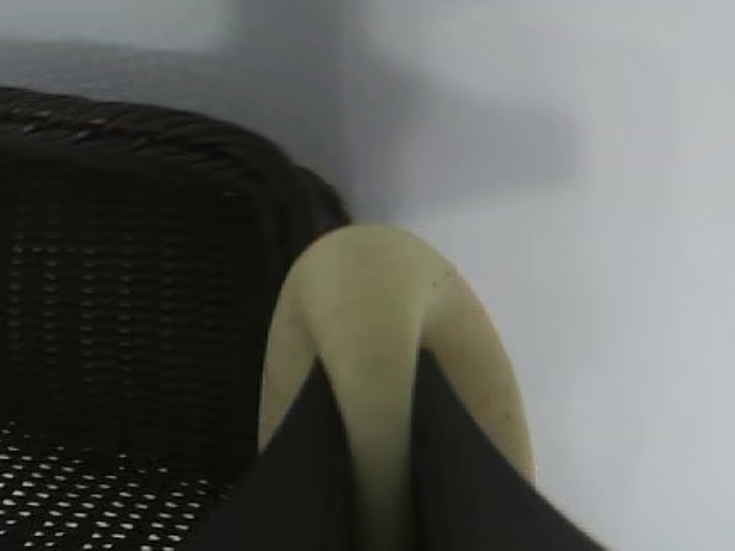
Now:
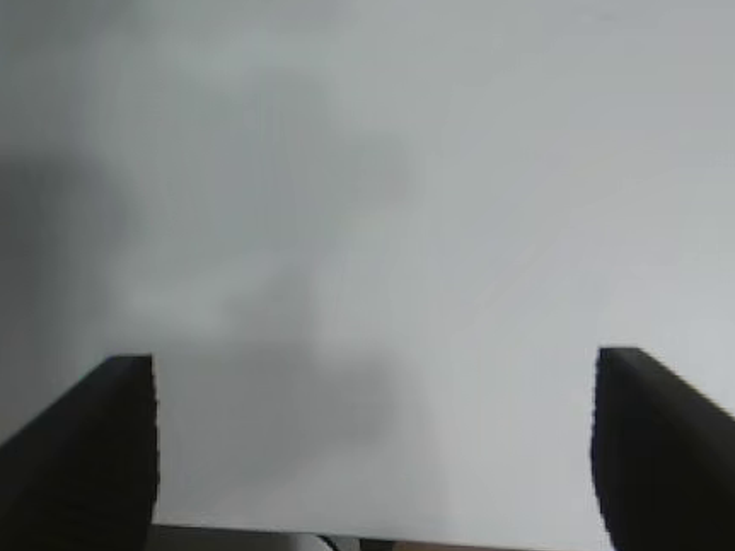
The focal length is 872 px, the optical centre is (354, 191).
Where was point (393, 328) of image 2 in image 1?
out of view
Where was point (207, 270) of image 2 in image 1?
out of view
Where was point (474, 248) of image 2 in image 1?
out of view
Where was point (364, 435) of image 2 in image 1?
out of view
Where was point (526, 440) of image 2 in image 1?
out of view
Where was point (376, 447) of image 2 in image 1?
out of view
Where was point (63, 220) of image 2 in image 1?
out of view
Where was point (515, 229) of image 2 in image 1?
out of view
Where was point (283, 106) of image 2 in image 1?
out of view
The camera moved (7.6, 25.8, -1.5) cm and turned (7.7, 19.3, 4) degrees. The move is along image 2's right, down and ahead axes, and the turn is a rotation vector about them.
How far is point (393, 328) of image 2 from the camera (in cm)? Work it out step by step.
Same point in image 1: out of view, so can't triangulate
Depth by eye ≈ 31.5 cm
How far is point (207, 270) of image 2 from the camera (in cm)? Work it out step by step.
Same point in image 1: out of view, so can't triangulate
Depth by eye ≈ 31.7 cm
